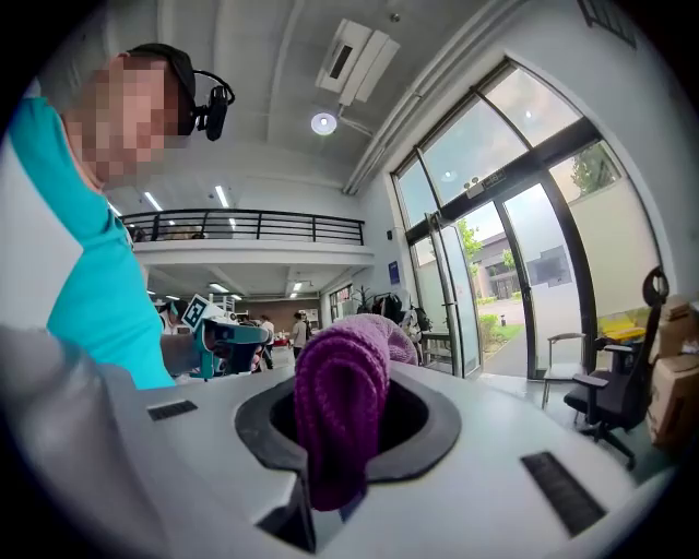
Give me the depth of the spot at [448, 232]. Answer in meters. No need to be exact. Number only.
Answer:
2.3
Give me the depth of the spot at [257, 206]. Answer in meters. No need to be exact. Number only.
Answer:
3.5
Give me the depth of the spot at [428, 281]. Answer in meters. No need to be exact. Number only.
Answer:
2.9
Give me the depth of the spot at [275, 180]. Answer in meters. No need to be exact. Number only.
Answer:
3.9
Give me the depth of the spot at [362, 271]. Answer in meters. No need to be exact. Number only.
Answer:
4.6
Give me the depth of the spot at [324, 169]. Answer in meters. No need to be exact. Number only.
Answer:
4.3
